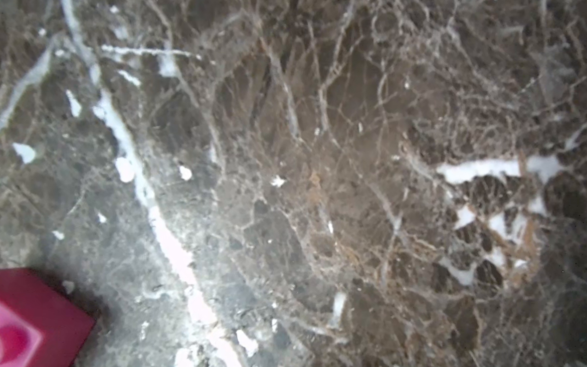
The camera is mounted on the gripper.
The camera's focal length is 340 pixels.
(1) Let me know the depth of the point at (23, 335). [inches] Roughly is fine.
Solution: 4 inches.
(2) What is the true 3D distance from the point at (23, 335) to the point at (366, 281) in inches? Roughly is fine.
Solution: 4 inches.
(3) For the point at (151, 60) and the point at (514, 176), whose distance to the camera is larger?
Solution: The point at (151, 60).
